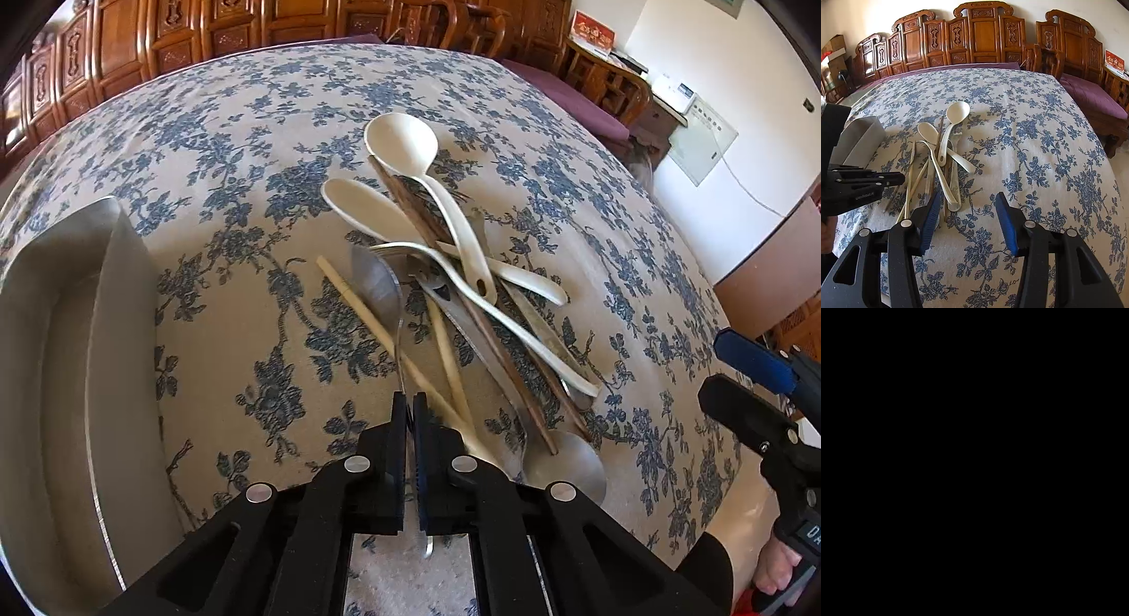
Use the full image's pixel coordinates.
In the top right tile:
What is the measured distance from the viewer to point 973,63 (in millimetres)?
1129

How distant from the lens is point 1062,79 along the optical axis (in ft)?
2.413

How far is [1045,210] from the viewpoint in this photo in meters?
0.177

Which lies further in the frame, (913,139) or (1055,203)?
(913,139)

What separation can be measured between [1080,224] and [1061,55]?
790 millimetres

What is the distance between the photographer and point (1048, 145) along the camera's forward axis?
259 millimetres

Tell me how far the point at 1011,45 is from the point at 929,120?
3.746 ft

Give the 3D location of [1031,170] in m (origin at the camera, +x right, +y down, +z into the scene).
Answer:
(0.092, 0.027, 0.224)

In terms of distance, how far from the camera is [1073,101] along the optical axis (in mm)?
388

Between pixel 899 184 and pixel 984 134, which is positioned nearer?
pixel 899 184

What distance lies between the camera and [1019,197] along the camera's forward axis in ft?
0.638

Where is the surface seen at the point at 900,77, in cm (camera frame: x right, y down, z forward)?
(-70.7, -74.9, 112.7)

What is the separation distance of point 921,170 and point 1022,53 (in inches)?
50.22

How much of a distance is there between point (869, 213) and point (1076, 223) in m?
0.325

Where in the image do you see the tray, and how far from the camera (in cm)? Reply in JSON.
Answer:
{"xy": [862, 140], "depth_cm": 23.4}

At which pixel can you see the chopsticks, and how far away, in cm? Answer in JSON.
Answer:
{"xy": [919, 178], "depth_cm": 22.1}

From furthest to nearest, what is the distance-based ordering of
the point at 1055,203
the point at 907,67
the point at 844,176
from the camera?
the point at 907,67 > the point at 1055,203 > the point at 844,176

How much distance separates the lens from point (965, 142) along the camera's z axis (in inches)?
10.78

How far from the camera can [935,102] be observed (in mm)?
393
